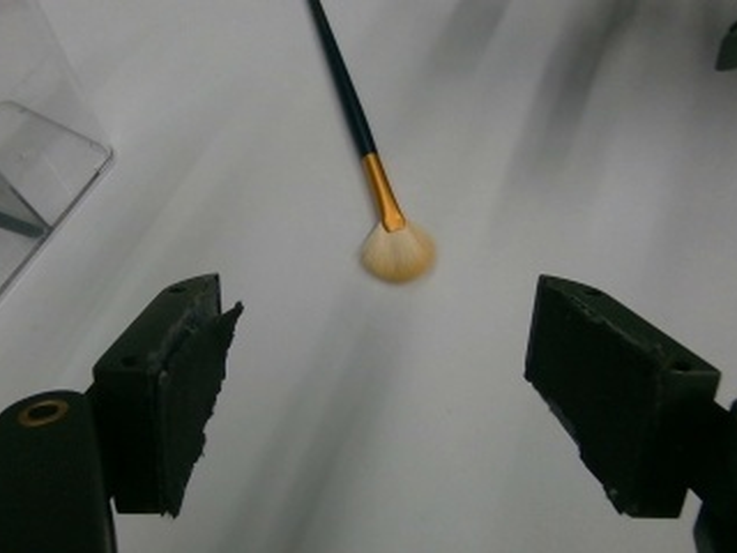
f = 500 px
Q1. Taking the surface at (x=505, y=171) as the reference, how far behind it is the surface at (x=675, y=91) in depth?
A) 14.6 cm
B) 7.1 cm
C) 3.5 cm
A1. C

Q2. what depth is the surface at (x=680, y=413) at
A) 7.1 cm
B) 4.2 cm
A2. A

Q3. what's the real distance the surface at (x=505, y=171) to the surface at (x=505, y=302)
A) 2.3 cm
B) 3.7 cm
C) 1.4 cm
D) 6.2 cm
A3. D

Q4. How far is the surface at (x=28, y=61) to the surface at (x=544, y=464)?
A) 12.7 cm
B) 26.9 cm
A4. B

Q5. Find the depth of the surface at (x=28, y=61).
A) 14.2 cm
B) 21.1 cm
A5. B

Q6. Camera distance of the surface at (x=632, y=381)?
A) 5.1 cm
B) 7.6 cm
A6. B

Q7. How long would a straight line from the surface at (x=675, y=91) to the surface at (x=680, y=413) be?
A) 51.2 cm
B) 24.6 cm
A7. B

